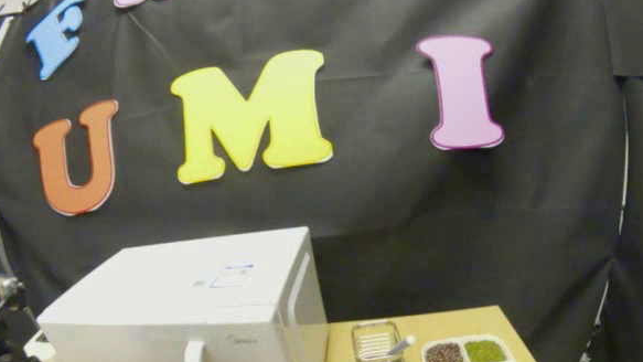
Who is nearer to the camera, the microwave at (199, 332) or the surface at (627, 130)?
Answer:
microwave at (199, 332)
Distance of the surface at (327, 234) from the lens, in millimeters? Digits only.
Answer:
802
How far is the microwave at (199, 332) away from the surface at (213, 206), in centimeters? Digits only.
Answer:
49.3
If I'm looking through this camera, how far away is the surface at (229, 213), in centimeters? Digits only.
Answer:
81.8
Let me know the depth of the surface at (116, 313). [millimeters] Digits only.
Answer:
388
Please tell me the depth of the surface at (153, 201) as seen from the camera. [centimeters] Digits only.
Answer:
81.6
